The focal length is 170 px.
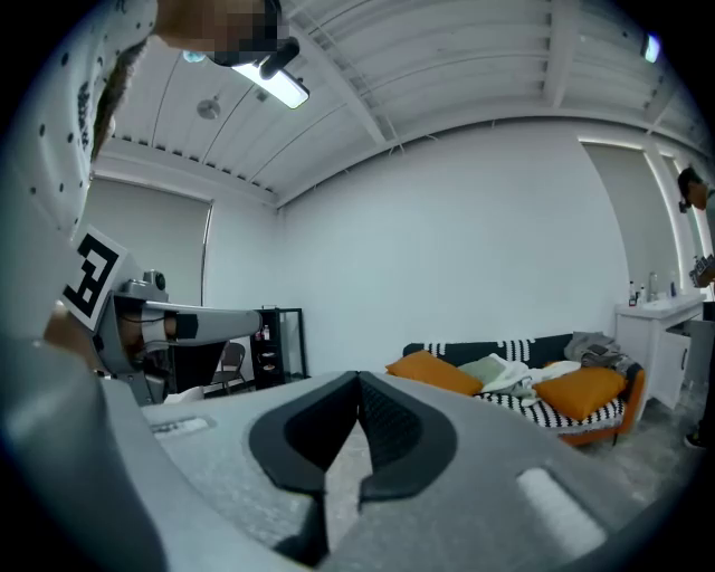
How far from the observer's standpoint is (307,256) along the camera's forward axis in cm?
211.3

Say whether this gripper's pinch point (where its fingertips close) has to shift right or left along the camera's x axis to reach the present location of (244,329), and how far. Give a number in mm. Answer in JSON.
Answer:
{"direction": "left", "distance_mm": 105}

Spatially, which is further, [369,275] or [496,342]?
[369,275]

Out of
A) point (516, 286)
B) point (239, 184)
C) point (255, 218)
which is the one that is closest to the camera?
point (516, 286)

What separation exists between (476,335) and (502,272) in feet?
1.765

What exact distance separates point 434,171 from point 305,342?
241.5 cm

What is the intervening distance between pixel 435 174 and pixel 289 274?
7.007 ft

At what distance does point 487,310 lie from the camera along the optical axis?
1.120 meters

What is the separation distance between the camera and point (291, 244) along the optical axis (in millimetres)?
2309

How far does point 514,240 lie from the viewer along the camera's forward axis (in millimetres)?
1028

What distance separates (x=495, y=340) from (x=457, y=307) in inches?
15.78

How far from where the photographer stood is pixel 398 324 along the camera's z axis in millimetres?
1480

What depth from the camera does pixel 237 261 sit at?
1.927 metres

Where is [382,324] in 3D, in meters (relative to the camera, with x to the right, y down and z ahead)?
(0.212, 0.358, 1.552)

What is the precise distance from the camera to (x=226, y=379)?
46.48 inches

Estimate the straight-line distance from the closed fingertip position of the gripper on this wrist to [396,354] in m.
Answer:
1.513

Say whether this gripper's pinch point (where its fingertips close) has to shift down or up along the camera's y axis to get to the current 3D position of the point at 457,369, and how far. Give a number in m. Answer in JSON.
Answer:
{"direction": "down", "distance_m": 0.488}

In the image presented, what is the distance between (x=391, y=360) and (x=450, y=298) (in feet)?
2.509

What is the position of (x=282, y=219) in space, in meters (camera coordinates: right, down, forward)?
(-1.246, -1.071, 2.451)

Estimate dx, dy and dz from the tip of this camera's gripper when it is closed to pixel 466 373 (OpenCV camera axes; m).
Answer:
(0.688, 0.507, 0.799)

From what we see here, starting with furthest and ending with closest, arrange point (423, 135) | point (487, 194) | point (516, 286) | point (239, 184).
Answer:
point (239, 184), point (423, 135), point (487, 194), point (516, 286)

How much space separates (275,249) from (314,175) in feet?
4.077

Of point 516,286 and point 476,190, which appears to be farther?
point 476,190

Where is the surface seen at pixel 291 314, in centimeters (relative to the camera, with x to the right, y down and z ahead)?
(-89.1, 36.3, 207.1)

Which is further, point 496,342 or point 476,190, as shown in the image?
point 476,190

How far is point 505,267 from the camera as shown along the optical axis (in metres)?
1.065

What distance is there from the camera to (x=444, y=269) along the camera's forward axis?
51.70 inches
